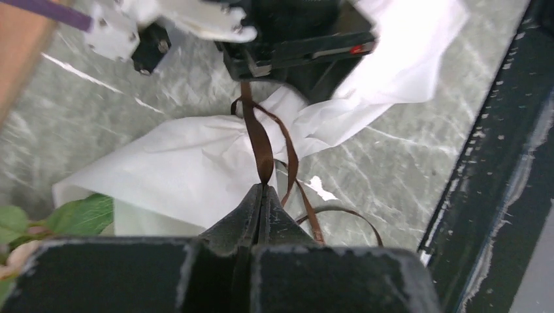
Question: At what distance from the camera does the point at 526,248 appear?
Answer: 11.9 in

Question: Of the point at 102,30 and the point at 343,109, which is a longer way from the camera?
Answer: The point at 343,109

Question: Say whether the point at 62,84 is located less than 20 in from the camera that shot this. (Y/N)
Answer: Y

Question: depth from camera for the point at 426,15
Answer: 8.6 in

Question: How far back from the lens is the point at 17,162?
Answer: 9.7 in

